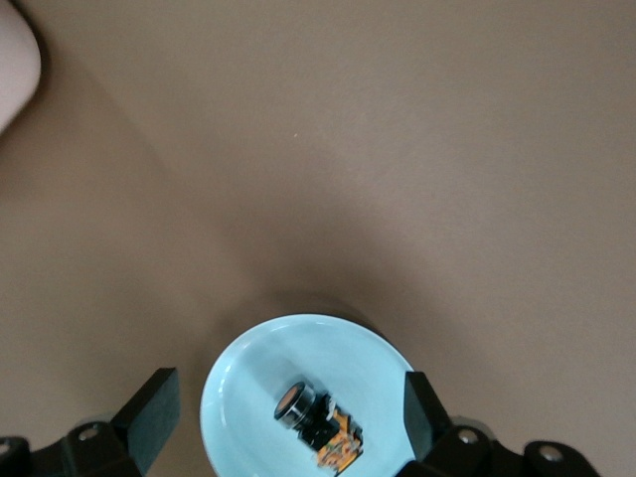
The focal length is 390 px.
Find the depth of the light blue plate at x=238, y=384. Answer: 31 centimeters
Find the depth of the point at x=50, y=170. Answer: 32 centimeters
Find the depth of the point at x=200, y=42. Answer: 29 centimeters
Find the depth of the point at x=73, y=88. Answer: 31 centimeters
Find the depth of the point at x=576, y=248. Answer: 28 centimeters
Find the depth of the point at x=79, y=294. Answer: 33 centimeters
